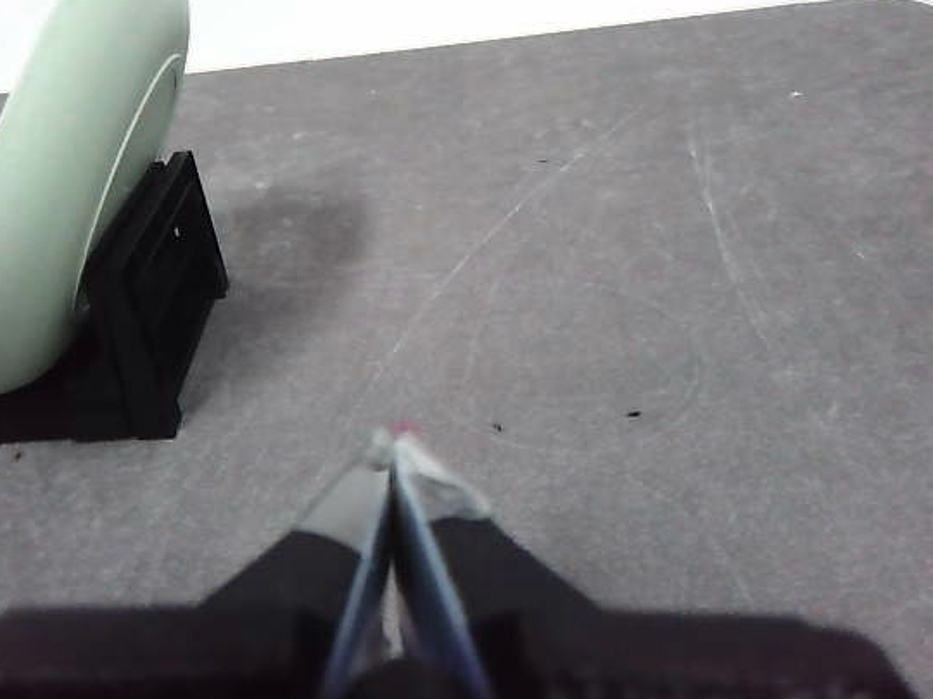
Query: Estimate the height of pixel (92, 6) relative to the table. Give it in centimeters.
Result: 16.4 cm
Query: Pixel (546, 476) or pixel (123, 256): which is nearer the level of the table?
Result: Pixel (546, 476)
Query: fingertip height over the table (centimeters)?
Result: 11.7 cm
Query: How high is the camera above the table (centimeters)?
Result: 21.3 cm
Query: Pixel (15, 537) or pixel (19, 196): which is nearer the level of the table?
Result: Pixel (15, 537)
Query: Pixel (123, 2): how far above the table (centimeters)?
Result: 16.2 cm
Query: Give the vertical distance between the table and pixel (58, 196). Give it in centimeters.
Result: 11.9 cm
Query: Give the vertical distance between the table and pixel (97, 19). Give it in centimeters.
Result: 16.0 cm
